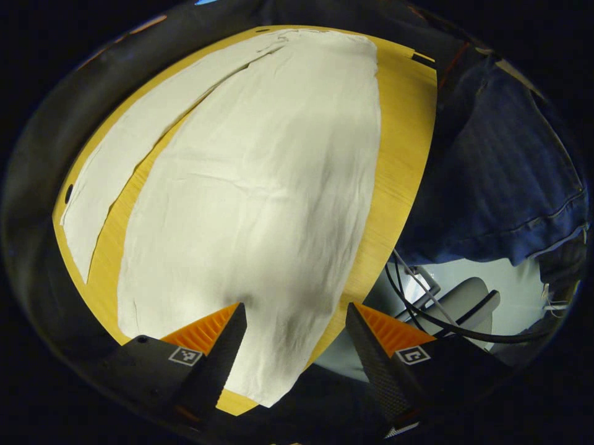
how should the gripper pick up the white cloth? Pinch an edge and lift gently.
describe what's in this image A fisheye view past two gripper fingers with orange ribbed pads shows white cloth spread on a yellow wood-look surface, with blue denim and dark cables off to the right.
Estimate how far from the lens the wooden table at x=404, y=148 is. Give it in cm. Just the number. 16.3
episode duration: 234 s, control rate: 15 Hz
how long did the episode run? The episode ran for 234 s.
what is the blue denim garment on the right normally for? It's normally worn as clothing.
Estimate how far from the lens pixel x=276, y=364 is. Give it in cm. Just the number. 13.4
